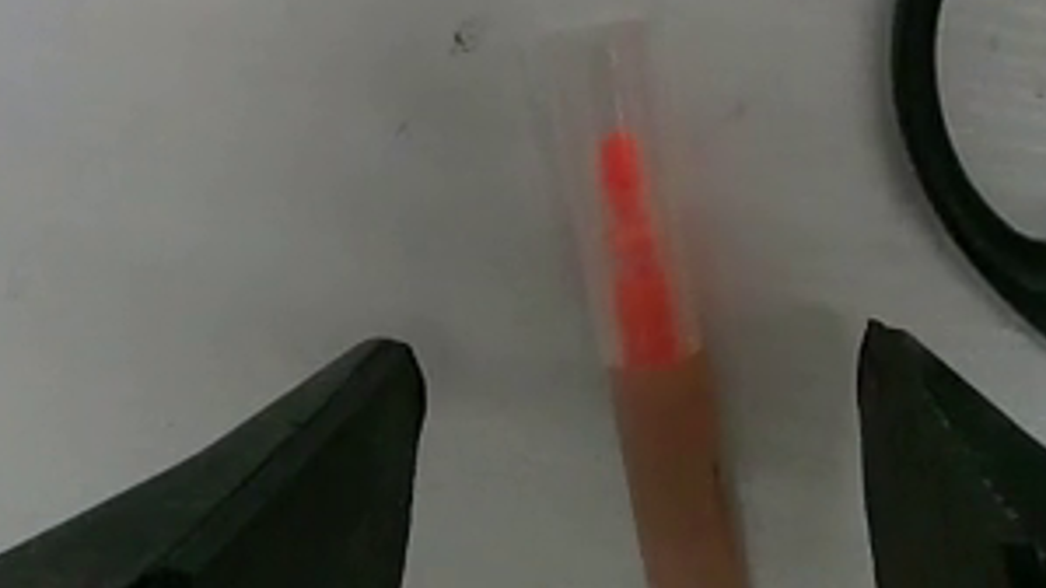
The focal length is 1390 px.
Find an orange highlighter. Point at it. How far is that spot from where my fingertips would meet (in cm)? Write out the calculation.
Where the fingertips would meet: pixel (637, 364), depth ≈ 14.9 cm
Orange highlighter: pixel (596, 68), depth ≈ 15.7 cm
Ahead = object depth − fingertip depth = 15.7 − 14.9 = 0.8 cm
Right of the fingertips ≈ -0.5 cm
Down from the fingertips ≈ -3.2 cm
Total distance = √(ahead² + right² + down²) = √(0.8² + (-0.5)² + (-3.2)²) = 3.3 cm
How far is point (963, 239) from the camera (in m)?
0.149
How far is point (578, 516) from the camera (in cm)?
17.2
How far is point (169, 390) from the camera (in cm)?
17.6
